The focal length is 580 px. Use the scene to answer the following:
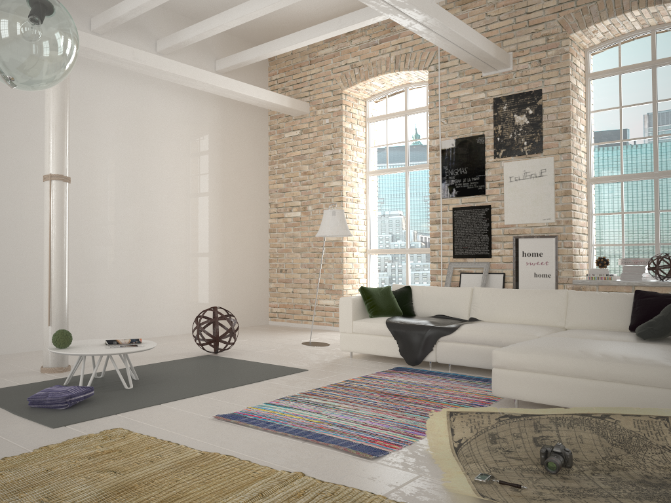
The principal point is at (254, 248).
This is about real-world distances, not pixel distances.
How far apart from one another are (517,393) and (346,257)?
5054mm

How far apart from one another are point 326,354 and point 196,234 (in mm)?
3145

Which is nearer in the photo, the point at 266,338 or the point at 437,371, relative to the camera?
the point at 437,371

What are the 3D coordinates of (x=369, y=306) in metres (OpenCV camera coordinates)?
(1.26, 0.64, 6.43)

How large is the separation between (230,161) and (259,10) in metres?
2.87

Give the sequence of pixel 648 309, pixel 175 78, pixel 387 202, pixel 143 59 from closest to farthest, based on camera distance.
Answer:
pixel 648 309 → pixel 143 59 → pixel 175 78 → pixel 387 202

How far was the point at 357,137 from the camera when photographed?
9363 millimetres

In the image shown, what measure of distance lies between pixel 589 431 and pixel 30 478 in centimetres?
296

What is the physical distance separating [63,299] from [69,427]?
214 cm

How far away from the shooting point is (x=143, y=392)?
4703mm

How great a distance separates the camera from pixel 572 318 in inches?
218

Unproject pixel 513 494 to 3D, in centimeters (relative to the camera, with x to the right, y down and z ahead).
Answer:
(116, 110, 262)

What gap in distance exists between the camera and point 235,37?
960 cm

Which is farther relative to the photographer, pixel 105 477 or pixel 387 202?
pixel 387 202

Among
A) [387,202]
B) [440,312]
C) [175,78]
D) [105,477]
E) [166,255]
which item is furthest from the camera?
[387,202]

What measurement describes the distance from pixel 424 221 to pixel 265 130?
315 cm

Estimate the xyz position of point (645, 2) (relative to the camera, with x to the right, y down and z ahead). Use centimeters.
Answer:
(424, -267, 634)

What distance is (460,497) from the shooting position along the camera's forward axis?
261cm

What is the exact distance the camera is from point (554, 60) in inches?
275

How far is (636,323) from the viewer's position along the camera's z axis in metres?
5.06

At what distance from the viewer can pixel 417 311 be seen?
6.65 meters

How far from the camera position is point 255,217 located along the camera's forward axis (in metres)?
9.88
